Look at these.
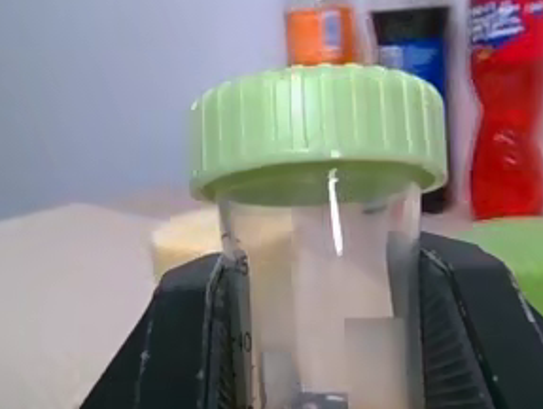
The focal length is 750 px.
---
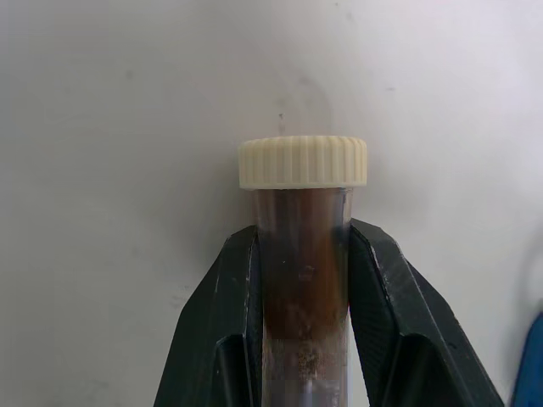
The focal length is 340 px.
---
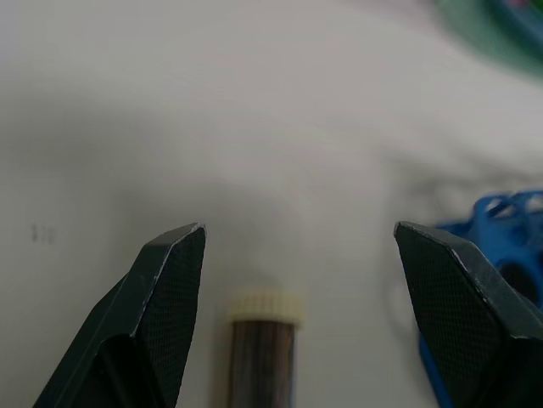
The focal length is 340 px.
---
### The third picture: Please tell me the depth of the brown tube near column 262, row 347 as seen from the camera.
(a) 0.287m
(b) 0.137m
b

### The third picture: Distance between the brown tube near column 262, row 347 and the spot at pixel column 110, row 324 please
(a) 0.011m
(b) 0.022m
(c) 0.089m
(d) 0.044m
c

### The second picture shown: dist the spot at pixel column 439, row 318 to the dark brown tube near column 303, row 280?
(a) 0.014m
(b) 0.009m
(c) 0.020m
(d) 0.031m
d

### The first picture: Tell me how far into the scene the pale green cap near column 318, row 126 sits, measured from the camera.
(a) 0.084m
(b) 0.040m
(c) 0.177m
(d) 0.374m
a

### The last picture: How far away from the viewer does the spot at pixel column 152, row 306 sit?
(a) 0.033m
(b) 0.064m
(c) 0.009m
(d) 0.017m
b

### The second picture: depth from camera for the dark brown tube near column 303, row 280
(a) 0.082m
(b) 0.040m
a

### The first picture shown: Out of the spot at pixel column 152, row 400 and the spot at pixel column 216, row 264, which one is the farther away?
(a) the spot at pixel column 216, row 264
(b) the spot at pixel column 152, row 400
a

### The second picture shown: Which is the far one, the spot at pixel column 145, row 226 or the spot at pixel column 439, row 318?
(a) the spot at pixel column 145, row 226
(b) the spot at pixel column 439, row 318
a

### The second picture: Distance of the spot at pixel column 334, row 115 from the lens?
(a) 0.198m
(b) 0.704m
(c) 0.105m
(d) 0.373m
c

